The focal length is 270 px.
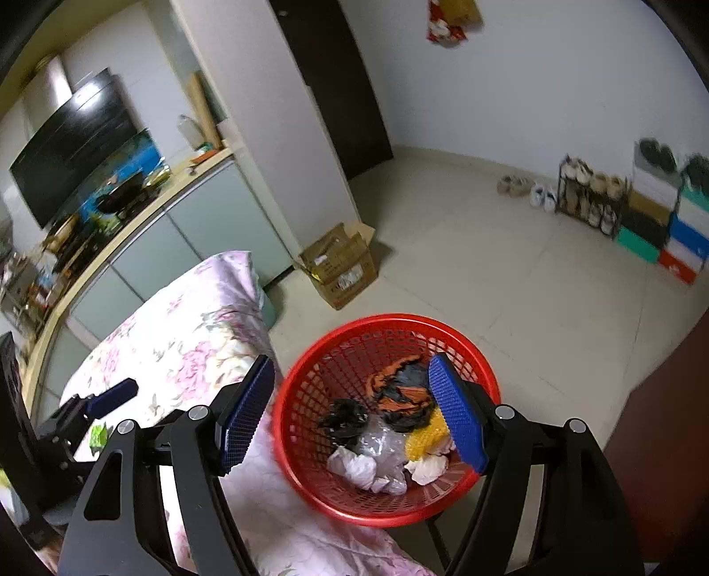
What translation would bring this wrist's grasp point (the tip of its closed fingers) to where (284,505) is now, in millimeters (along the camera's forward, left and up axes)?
(37, 56, -139)

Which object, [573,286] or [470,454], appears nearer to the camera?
[470,454]

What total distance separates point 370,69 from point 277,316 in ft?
6.61

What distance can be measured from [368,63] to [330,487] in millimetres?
2452

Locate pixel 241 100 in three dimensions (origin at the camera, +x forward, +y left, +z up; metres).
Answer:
(0.710, 0.380, 0.651)

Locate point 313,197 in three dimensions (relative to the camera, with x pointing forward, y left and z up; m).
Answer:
(1.073, 0.160, 0.385)

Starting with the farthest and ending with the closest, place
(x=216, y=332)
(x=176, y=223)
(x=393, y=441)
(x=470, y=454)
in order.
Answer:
(x=176, y=223)
(x=216, y=332)
(x=393, y=441)
(x=470, y=454)

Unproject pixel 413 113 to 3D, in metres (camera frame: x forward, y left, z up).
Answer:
(1.764, -0.478, 1.385)

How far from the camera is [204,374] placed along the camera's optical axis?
283mm

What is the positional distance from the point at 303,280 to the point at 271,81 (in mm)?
991

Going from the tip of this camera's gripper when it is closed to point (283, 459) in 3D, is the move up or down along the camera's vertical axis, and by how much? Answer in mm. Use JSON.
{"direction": "down", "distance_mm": 110}

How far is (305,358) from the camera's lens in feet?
0.89

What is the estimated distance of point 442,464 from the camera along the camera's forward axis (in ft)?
0.85

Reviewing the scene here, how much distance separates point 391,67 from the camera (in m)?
1.52

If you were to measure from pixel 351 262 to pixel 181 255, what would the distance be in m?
0.79

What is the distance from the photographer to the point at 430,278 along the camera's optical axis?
1178mm

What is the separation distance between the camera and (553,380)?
696 mm

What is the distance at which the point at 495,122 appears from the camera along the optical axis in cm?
131.9

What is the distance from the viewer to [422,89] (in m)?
1.53

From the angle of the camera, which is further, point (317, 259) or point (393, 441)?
point (317, 259)

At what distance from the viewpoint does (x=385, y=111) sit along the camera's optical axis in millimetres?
1951

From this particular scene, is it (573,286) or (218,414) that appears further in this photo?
(573,286)

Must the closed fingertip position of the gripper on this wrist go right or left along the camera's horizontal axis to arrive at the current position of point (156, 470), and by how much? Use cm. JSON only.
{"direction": "left", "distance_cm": 6.7}

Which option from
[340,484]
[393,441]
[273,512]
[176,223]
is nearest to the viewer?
[273,512]

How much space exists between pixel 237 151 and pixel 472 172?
153.4 centimetres

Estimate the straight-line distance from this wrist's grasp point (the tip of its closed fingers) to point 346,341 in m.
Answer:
0.16

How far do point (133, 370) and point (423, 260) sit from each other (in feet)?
3.94
